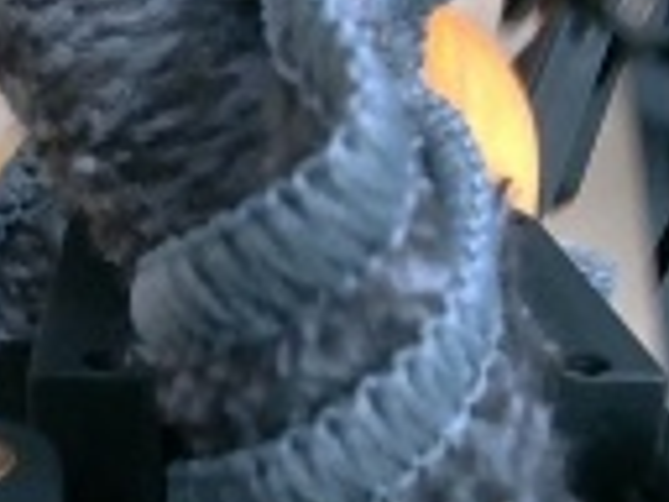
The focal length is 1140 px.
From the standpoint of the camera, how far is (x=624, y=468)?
0.254 feet

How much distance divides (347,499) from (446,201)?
2.2 centimetres

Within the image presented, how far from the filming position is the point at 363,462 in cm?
6.9

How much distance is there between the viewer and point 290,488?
0.228 ft

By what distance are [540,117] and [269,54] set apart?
94 millimetres

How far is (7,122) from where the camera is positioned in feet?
0.969

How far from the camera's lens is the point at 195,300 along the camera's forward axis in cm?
7.2

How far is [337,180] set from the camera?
0.227 feet

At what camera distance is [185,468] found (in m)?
0.072

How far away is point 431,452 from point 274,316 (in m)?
0.013

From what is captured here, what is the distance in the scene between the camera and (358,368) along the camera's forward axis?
71mm

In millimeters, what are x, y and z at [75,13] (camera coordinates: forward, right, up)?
(81, -19, 17)

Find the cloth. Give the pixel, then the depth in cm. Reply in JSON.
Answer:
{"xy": [263, 258], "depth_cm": 7.0}

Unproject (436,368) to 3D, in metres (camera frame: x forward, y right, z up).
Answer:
(0.071, 0.006, -0.007)
